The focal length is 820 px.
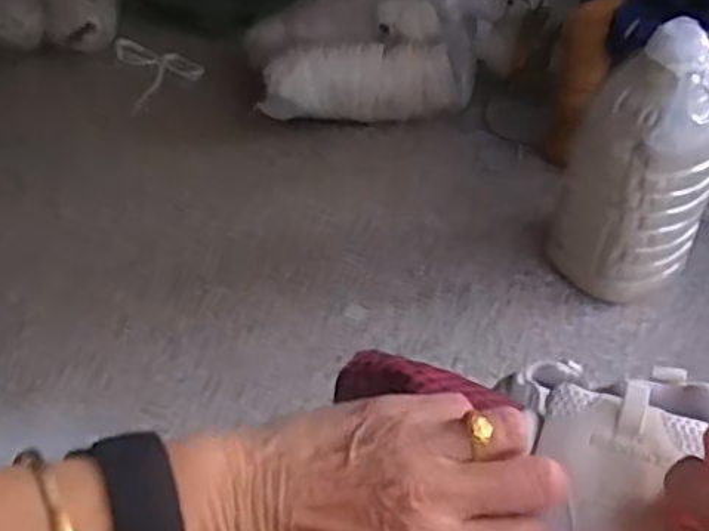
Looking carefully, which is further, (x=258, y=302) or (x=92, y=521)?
(x=258, y=302)

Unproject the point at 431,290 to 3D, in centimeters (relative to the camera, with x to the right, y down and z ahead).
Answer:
(11.5, 3.7, 123.2)

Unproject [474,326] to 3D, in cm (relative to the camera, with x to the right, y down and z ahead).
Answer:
(17.0, 8.6, 116.9)

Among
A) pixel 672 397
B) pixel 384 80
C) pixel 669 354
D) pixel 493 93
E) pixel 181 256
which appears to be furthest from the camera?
pixel 493 93

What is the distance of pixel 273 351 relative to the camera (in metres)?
1.130

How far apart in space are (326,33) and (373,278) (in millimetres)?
565

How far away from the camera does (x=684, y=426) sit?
0.362m

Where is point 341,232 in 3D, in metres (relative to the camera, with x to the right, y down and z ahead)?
(-0.021, -0.054, 1.356)

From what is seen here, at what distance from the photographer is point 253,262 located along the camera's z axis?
1272 mm

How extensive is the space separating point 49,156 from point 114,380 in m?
0.610

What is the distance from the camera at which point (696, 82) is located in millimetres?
1036

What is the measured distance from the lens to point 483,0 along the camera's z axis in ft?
5.315

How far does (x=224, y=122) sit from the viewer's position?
63.82 inches

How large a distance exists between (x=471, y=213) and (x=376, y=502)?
111.3 centimetres

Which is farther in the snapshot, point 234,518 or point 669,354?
point 669,354

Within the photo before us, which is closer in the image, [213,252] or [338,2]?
[213,252]

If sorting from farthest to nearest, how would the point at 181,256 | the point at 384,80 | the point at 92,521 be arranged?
1. the point at 384,80
2. the point at 181,256
3. the point at 92,521

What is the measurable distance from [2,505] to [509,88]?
1.548 metres

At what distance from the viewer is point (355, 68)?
4.876 ft

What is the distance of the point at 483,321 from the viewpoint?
46.34 inches

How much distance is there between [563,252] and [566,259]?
1.2cm

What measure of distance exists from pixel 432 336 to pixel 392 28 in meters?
0.687

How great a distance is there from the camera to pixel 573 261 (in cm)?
121.0
